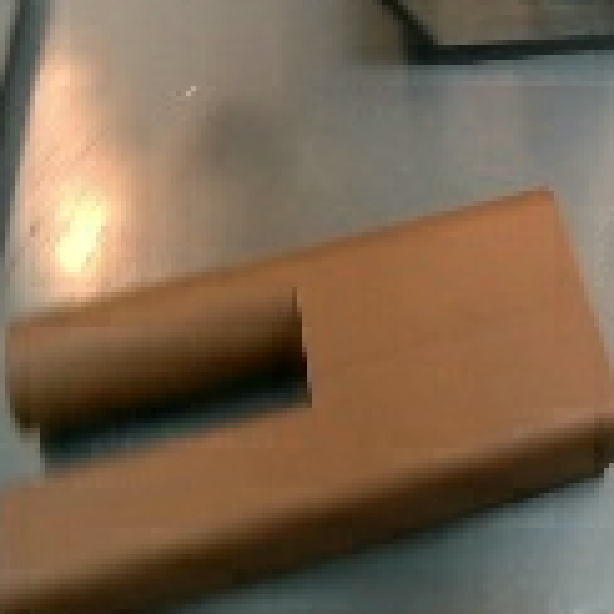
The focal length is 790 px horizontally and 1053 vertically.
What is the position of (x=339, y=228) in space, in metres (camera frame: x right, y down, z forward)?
(0.011, -0.019, 0.249)

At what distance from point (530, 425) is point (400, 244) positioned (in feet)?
0.17

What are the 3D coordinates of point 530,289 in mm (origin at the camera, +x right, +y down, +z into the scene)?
(60, -3, 205)

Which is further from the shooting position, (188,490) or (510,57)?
(510,57)

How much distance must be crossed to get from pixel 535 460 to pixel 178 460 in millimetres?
86

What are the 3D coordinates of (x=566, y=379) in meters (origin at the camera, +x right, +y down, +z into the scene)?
(0.065, 0.014, 0.193)

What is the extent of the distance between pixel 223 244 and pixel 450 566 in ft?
0.33

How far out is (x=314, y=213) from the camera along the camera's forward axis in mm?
253

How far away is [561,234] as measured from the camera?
0.696 ft

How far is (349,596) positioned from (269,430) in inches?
1.49

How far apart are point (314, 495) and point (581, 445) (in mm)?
66

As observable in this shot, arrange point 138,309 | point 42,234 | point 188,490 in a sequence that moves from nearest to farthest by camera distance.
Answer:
point 188,490 → point 138,309 → point 42,234

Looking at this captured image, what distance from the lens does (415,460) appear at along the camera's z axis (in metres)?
0.19

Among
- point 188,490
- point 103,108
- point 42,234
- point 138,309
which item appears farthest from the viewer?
point 103,108

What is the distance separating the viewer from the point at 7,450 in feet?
0.75

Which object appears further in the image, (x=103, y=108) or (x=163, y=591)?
(x=103, y=108)

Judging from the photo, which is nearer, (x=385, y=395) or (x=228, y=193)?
(x=385, y=395)

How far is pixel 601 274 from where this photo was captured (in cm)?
23.3

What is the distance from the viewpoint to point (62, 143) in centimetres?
27.4

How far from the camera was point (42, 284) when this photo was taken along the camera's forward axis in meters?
0.25

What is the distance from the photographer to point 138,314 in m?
0.21

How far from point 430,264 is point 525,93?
0.275 feet

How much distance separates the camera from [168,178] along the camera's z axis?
26.4 centimetres
